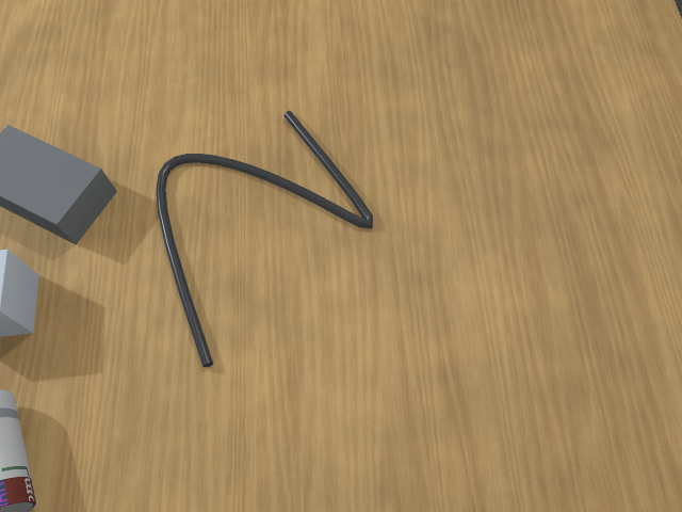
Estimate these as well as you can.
Query: The block at pixel [50, 186] is how far from the camera? A rough figure will do.
Result: 15 inches
Query: How much more distant from the viewpoint is the spot at [75, 106] than the spot at [408, 398]? A rough figure will do.
Result: 4 inches
Query: Depth of the spot at [551, 143] from the viewer? A rough figure will do.
Result: 16 inches
Query: Give me the range from the camera to the spot at [581, 123]. A rough figure will do.
Result: 16 inches
